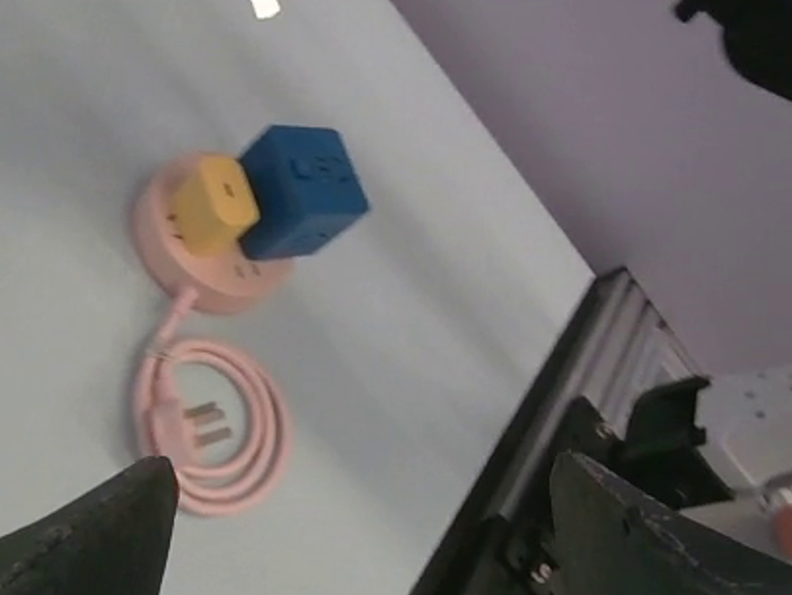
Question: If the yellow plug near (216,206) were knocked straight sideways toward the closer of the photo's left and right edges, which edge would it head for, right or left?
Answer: left

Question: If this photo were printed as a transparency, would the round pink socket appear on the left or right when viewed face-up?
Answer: left

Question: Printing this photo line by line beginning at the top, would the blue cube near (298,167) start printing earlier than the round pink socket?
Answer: yes

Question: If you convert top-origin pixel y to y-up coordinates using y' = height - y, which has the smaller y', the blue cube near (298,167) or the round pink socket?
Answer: the round pink socket

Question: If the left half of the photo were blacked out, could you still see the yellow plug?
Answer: no

